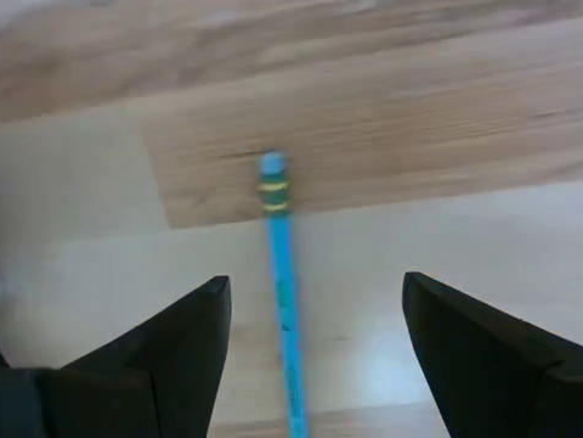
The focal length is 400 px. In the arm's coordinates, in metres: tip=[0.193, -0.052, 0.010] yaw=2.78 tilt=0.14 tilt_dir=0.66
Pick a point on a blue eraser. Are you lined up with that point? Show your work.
Blue eraser: pixel (272, 163)
Spot straight below the gripper: (314, 246)
Error right in the image ≈ -0.013 m
Error up in the image ≈ 0.029 m
Image right, in the arm's axes = (cos(yaw), sin(yaw)) = (cos(2.78), sin(2.78)) = (-0.935, 0.354)
Image up, in the arm's axes = (-sin(yaw), cos(yaw)) = (-0.354, -0.935)
Move = error right × image right + error up × image up = -0.013 × (-0.935, 0.354) + 0.029 × (-0.354, -0.935) = (0.002, -0.032) m
Goal = tip + move = (0.193, -0.052) + (0.002, -0.032) = (0.195, -0.084) m
Length of the move = √(0.002² + (-0.032)²) = 0.032 m
Lined up (within 0.02 m)? 0.032 ≥ 0.02, so no
